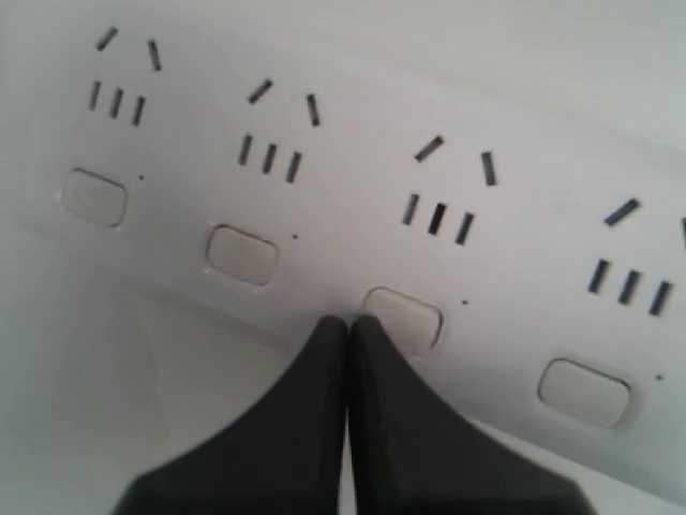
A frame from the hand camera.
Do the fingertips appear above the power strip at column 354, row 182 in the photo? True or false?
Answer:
False
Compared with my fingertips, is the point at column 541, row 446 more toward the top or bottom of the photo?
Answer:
Bottom
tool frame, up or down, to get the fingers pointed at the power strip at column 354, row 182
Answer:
Up
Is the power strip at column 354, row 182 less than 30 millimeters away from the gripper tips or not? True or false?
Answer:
False
